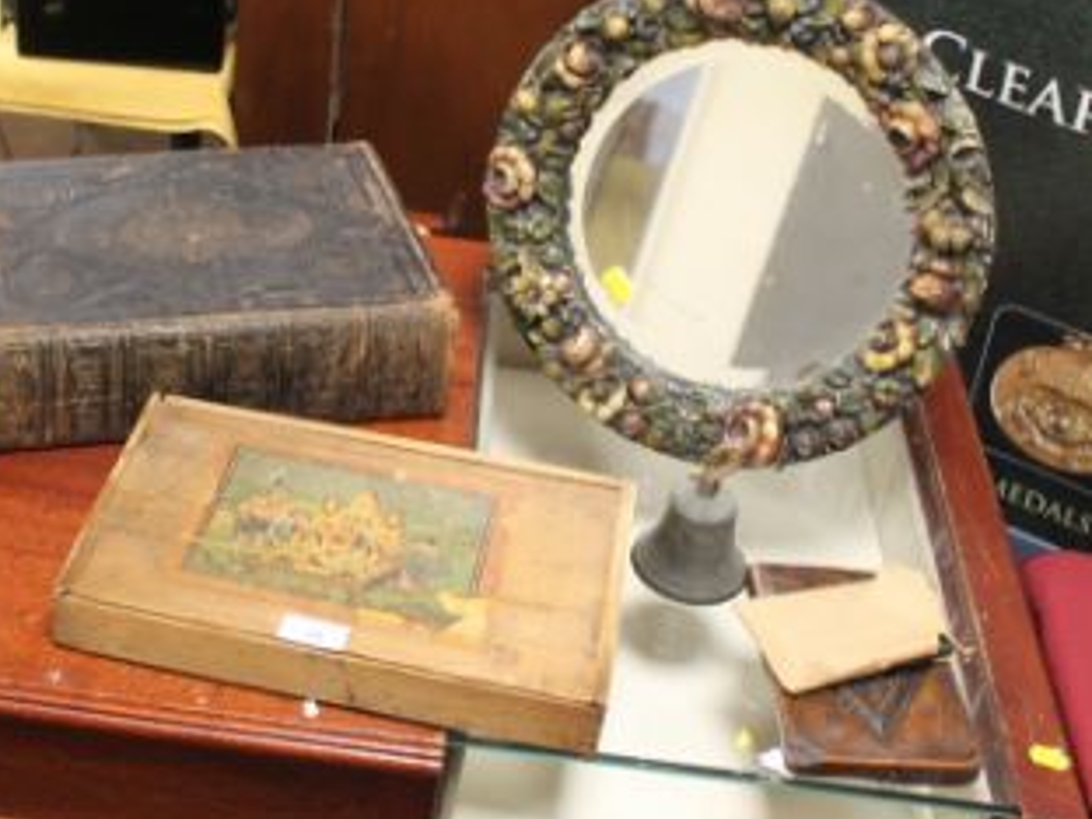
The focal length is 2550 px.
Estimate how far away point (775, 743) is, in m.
1.466
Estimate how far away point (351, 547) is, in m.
1.479
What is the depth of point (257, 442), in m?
1.545
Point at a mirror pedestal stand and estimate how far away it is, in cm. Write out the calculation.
Position in the image: (694, 547)
Edge pixels: (680, 600), (708, 484)
Apparent size = √((708 - 680)² + (600 - 484)²) = 119 px
Actual size ≈ 7.3 cm
Depth = focal length · actual size / apparent size = 2550 · 7.3 / 119 = 156.4 cm
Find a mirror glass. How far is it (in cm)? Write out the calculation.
Position in the image: (740, 215)
Edge pixels: (656, 61), (827, 365)
Apparent size = √((827 - 656)² + (365 - 61)²) = 349 px
Actual size ≈ 21.8 cm
Depth = focal length · actual size / apparent size = 2550 · 21.8 / 349 = 159.3 cm
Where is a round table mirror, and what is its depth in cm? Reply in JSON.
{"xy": [736, 225], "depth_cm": 163.5}
